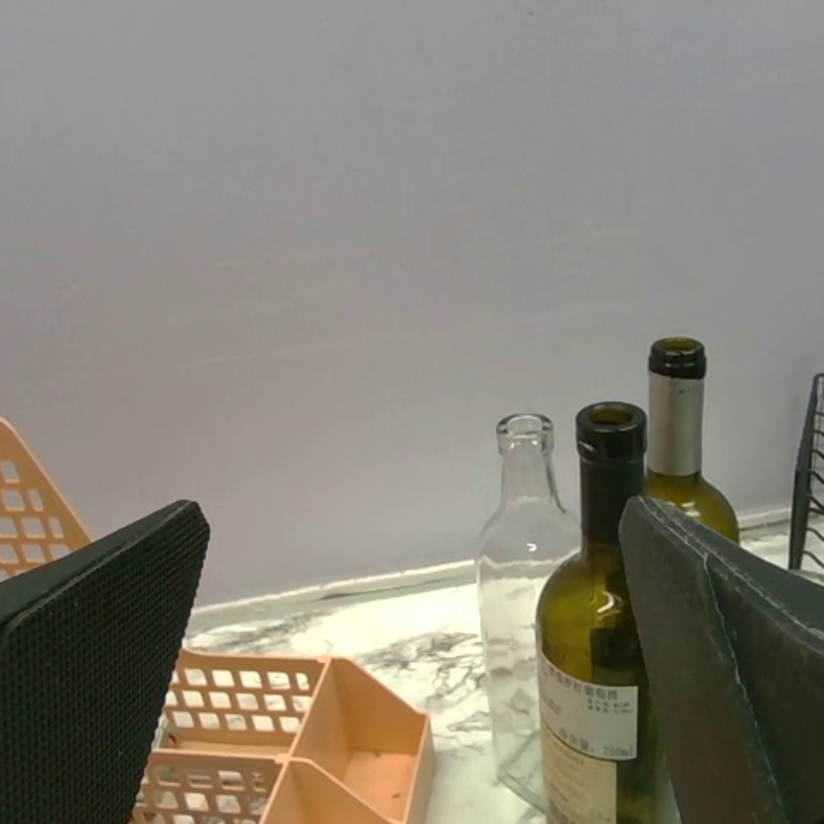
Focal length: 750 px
If the gripper ignored the item closer to the image's bottom edge, which of the dark cap at 675,352 or the bottle at 599,733 would it pick? -> the dark cap
Were the dark cap at 675,352 dragged directly toward the gripper, would it drift right or left in this view? -> left
Someone sees this photo reflected in a mirror. Which half, left or right, should they look at to find the dark cap at 675,352? -> left
